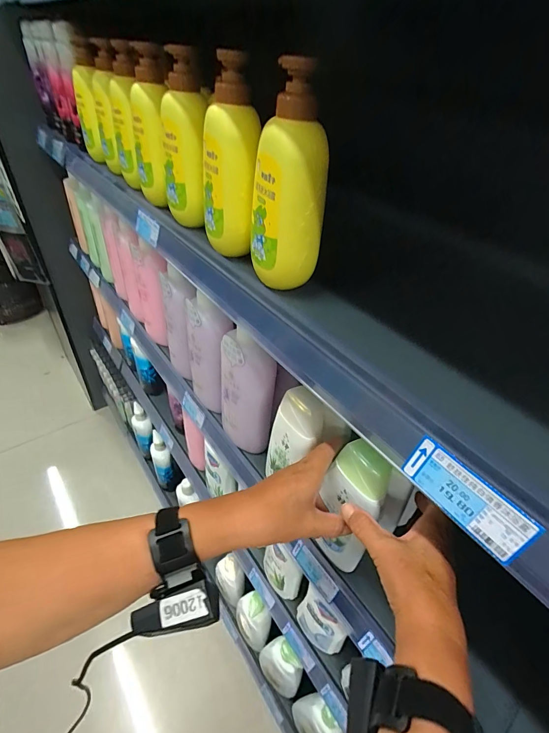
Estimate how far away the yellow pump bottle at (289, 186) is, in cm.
33.3
